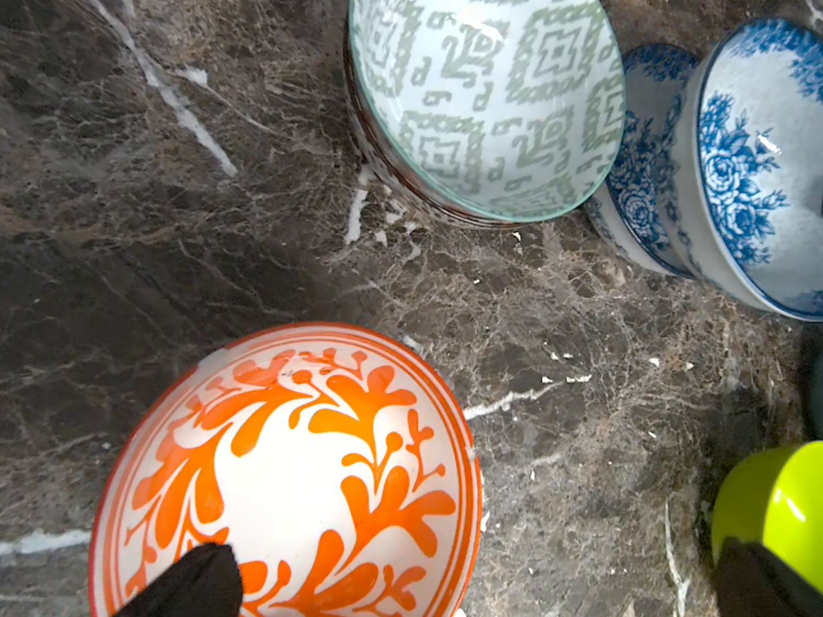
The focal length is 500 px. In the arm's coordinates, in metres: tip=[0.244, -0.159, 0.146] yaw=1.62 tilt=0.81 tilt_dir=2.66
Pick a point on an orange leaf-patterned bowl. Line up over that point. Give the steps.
Orange leaf-patterned bowl: at (285, 522)
Where the gripper would land: (338, 477)
Error right in the image ≈ -0.019 m
Error up in the image ≈ -0.013 m
Image right, in the arm's axes = (cos(yaw), sin(yaw)) = (cos(1.62), sin(1.62)) = (-0.049, 0.999)
Image up, in the arm's axes = (-sin(yaw), cos(yaw)) = (-0.999, -0.049)
Move = error right × image right + error up × image up = -0.019 × (-0.049, 0.999) + (-0.013) × (-0.999, -0.049) = (0.014, -0.018) m
Goal = tip + move = (0.244, -0.159) + (0.014, -0.018) = (0.258, -0.177) m
Distance to move = √(0.014² + (-0.018)²) = 0.023 m
Lined up before moving (within 0.02 m)? 0.023 ≥ 0.02, so no
